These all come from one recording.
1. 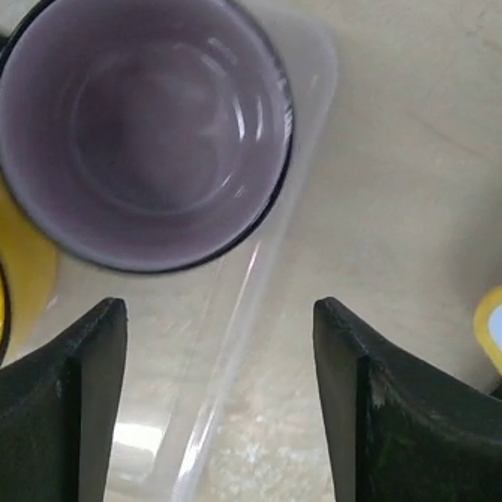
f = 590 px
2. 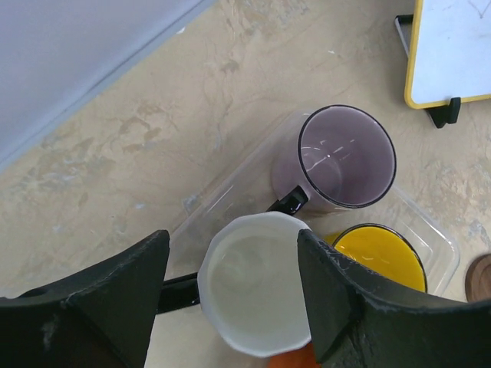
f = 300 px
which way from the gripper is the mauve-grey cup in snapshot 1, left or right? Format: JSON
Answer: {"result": "left"}
